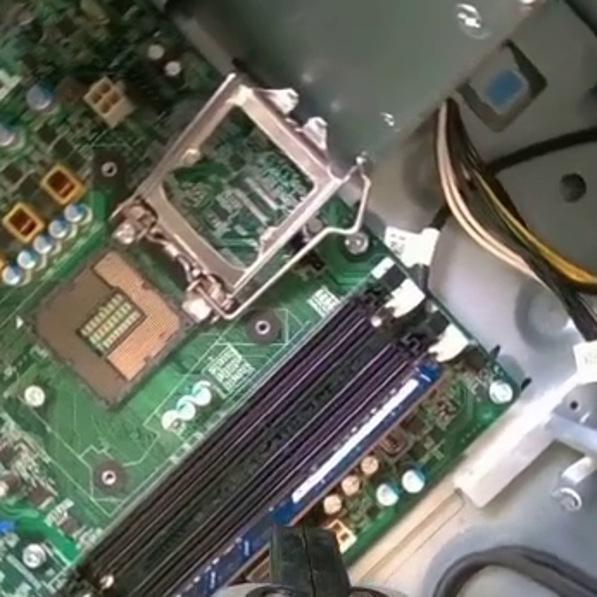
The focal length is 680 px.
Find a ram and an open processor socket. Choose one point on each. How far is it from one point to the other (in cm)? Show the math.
Ram: pixel (311, 480), depth ≈ 21.5 cm
Open processor socket: pixel (119, 320), depth ≈ 23.3 cm
Offset across the image ≈ 8.2 cm
Depth offset = 23.3 − 21.5 = 1.8 cm
Total distance = √(offset across the image² + depth offset²) = √(8.2² + 1.8²) = 8.4 cm
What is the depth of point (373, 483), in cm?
23.8
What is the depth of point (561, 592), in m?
0.241
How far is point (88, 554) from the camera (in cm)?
23.2
